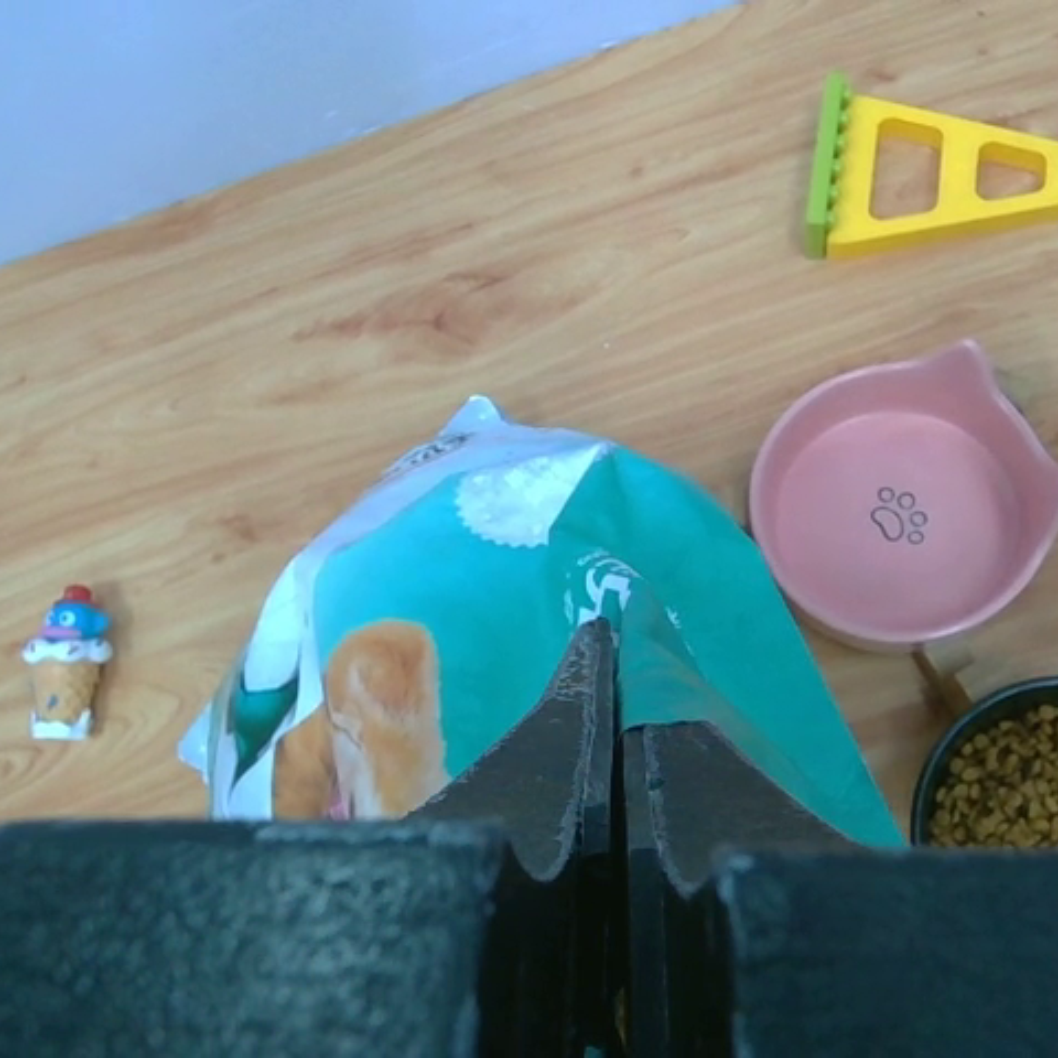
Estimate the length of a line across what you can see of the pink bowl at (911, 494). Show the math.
Real span ≈ 12.5 cm
Edge pixels: (820, 386), (988, 615)
Span in pixels = √((988 − 820)² + (615 − 386)²) = 284 px
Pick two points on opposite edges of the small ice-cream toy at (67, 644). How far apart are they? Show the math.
Real span ≈ 7.9 cm
Edge pixels: (67, 587), (67, 739)
Span in pixels = 739 − 587 = 152 px
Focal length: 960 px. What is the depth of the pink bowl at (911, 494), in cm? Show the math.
Depth = focal length × real span / span in pixels = 960 × 12.5 / 284 = 42.3 cm
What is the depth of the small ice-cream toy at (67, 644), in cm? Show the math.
Depth = focal length × real span / span in pixels = 960 × 7.9 / 152 = 49.9 cm
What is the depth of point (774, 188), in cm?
52.9
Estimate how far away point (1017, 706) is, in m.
0.382
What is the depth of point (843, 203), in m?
0.499
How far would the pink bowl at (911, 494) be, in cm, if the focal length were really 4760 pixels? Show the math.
Depth = focal length × real span / span in pixels = 4760 × 12.5 / 284 = 209.5 cm
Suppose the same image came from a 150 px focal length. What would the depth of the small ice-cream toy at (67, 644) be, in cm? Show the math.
Depth = focal length × real span / span in pixels = 150 × 7.9 / 152 = 7.8 cm
